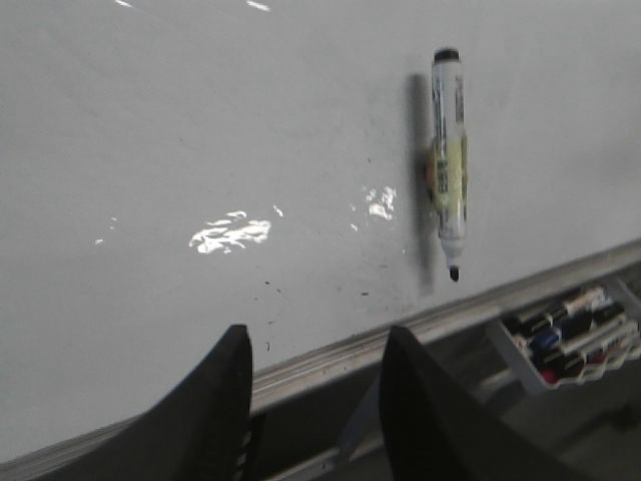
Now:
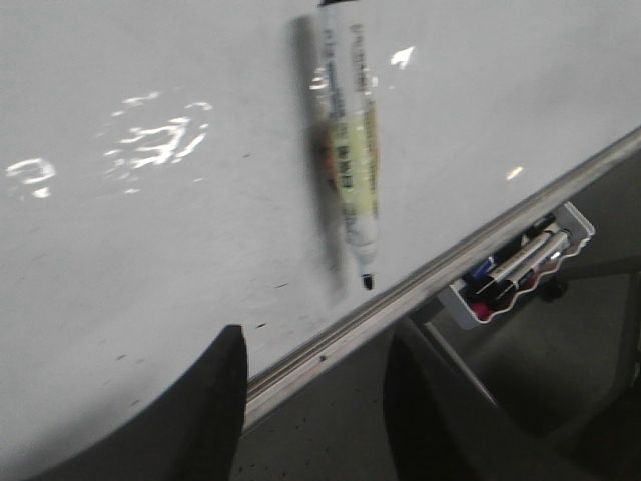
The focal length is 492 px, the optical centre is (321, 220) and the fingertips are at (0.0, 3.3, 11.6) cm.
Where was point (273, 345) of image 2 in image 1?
[371, 313]
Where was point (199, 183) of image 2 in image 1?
[335, 171]
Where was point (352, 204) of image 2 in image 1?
[446, 205]
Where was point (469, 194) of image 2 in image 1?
[542, 234]
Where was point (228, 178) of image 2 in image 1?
[355, 173]
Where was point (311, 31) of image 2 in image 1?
[423, 85]
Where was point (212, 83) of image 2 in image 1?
[352, 105]
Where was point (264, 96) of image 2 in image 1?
[386, 121]
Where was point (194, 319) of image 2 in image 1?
[319, 271]
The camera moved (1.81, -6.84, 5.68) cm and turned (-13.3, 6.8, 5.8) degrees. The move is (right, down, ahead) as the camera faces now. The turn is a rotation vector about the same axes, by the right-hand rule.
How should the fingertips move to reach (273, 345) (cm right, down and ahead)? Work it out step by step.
Same point in image 1: (371, 313)
Lens distortion: small
Without the rotation = (371, 313) rotated by (13.3, -6.8, -5.8) degrees = (315, 195)
Disparity in y = 195 − 345 = -150 px
Pixels from centre = 195 − 220 = -25 px
Depth = (focal length × move down − pixels from centre × move ahead) ÷ disparity = (492 × (-6.84) − (-25) × 5.68) ÷ (-150) = (-3365.28 − (-142)) ÷ (-150) = -3223.28 ÷ (-150) = 21.5 cm
Right of the camera = (x − centre x) × depth ÷ focal length = (273 − 321) × 21.5 ÷ 492 = -2.1 cm
Down from the camera = (y − centre y) × depth ÷ focal length = (345 − 220) × 21.5 ÷ 492 = 5.5 cm
Offset = (right, down, depth) − fingertips = (-2.1, 5.5, 21.5) − (0.0, 3.3, 11.6) = (-2.1, 2.2, 9.9) cm
Would the fingertips close on that exact spot? no
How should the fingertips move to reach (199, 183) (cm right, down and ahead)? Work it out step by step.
Same point in image 1: (335, 171)
Lens distortion: small
Without the rotation = (335, 171) rotated by (13.3, -6.8, -5.8) degrees = (264, 52)
Disparity in y = 52 − 183 = -131 px
Pixels from centre = 52 − 220 = -168 px
Depth = (focal length × move down − pixels from centre × move ahead) ÷ disparity = (492 × (-6.84) − (-168) × 5.68) ÷ (-131) = (-3365.28 − (-954.24)) ÷ (-131) = -2411.04 ÷ (-131) = 18.4 cm
Right of the camera = (x − centre x) × depth ÷ focal length = (199 − 321) × 18.4 ÷ 492 = -4.6 cm
Down from the camera = (y − centre y) × depth ÷ focal length = (183 − 220) × 18.4 ÷ 492 = -1.4 cm
Offset = (right, down, depth) − fingertips = (-4.6, -1.4, 18.4) − (0.0, 3.3, 11.6) = (-4.6, -4.7, 6.8) cm
Would the fingertips close on that exact spot? no
